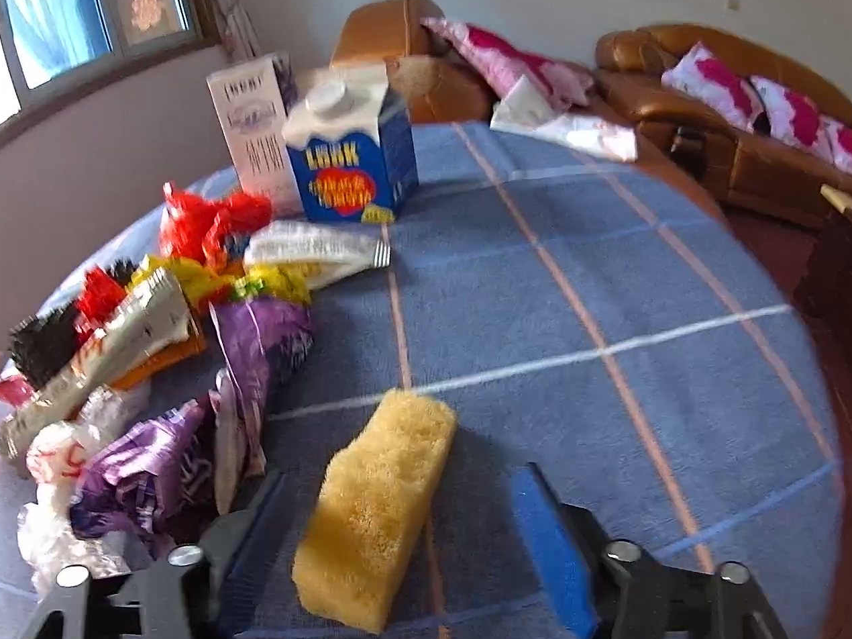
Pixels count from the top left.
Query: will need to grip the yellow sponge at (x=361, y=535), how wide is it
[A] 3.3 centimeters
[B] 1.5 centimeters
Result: A
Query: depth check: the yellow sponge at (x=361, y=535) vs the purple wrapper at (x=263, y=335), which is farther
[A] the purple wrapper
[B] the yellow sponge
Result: A
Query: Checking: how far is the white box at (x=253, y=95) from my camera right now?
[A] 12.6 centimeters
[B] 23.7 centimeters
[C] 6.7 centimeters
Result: B
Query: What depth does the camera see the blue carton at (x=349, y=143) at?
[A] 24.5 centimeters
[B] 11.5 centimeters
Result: A
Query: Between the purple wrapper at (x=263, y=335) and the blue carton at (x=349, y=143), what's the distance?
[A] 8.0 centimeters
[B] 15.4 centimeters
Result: B
